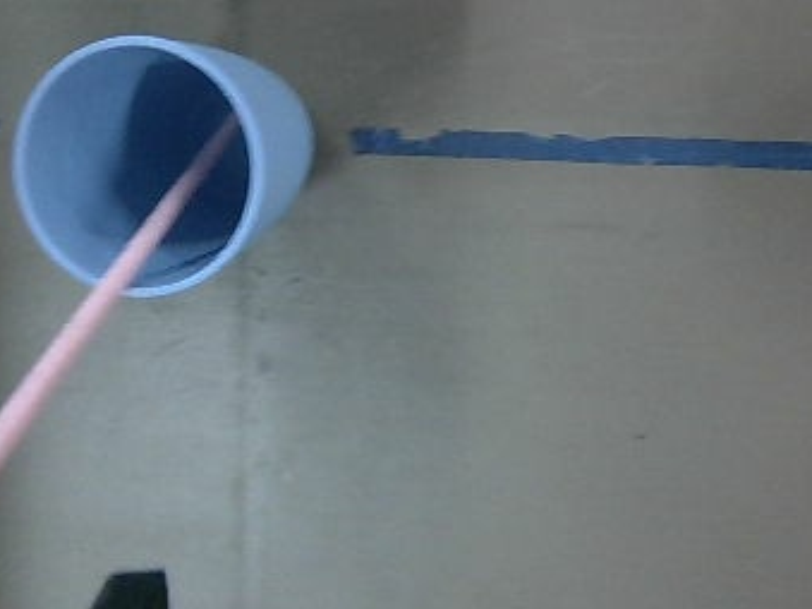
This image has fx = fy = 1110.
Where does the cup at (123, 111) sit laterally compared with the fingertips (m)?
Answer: Left 0.117 m.
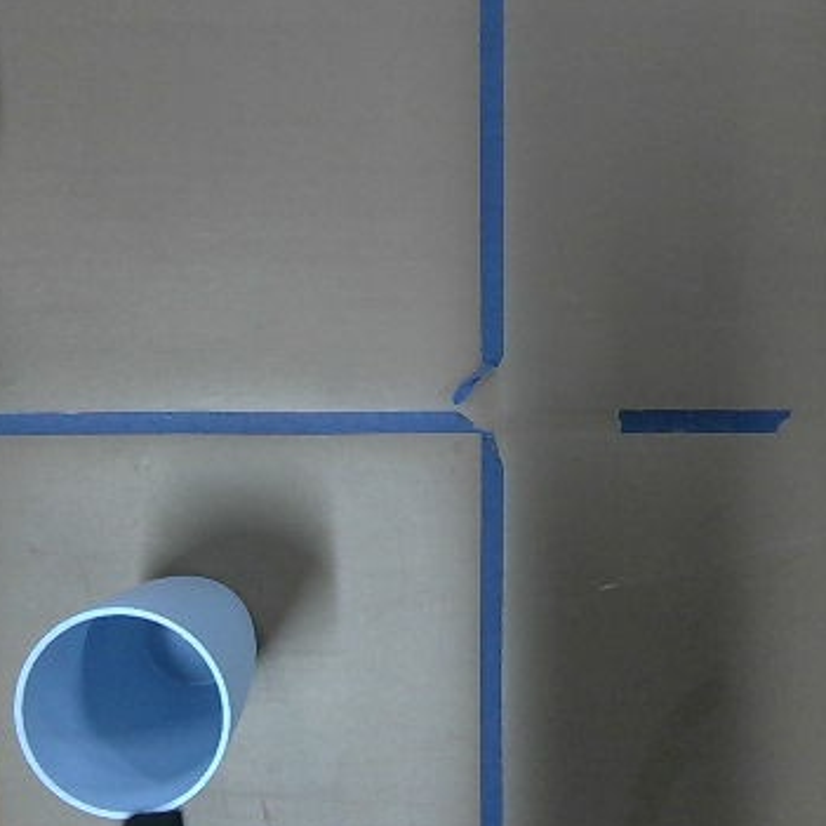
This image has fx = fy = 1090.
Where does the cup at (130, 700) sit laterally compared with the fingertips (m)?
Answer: Left 0.146 m.
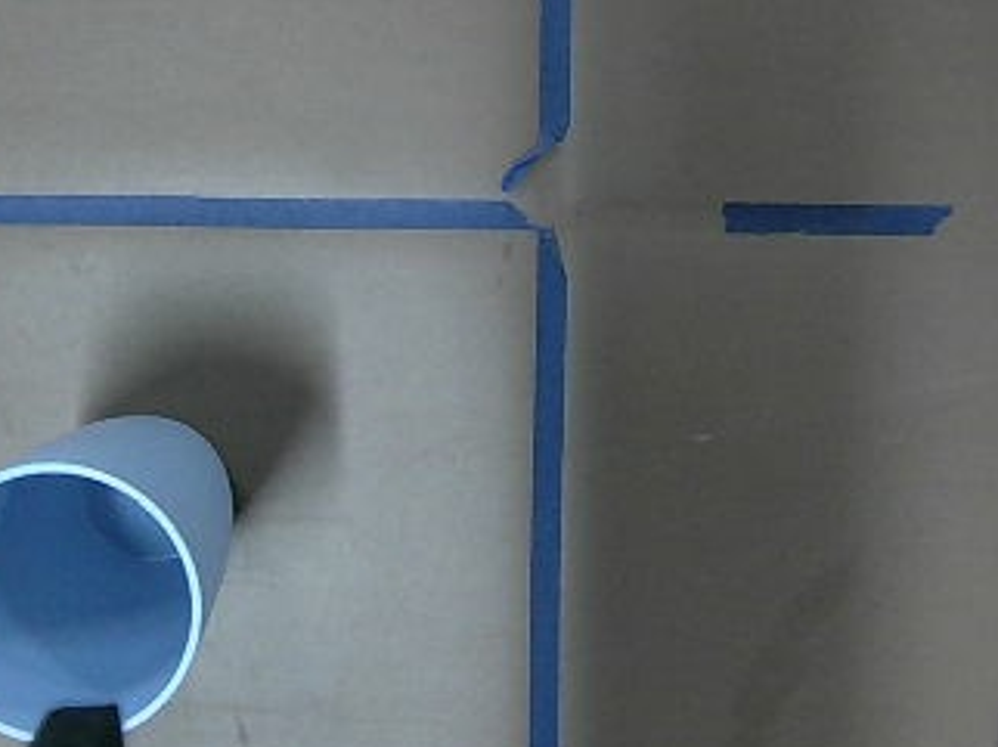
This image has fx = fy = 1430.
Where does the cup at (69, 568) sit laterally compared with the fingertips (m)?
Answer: Left 0.140 m.
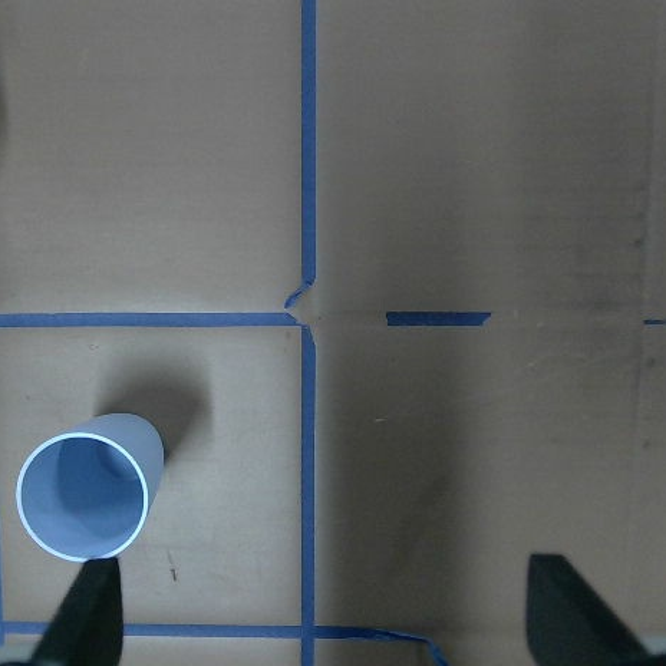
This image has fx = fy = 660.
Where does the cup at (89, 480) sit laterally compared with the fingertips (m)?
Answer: Left 0.146 m.
